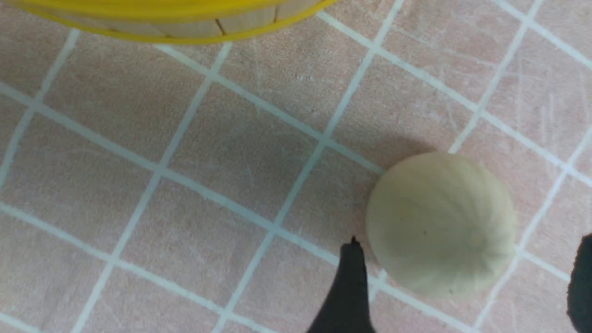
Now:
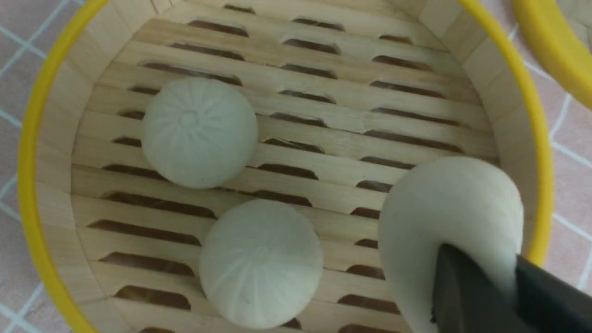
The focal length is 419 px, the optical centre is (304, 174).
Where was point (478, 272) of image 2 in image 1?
on the gripper
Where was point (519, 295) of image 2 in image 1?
on the gripper
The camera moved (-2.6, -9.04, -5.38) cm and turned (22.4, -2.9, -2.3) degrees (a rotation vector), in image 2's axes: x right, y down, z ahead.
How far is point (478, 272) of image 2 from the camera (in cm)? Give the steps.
Same point in image 1: it moves with the camera, so can't triangulate
Depth by eye ~ 9.3 cm
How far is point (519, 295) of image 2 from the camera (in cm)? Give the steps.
Same point in image 1: it moves with the camera, so can't triangulate
Depth by eye ~ 8.6 cm
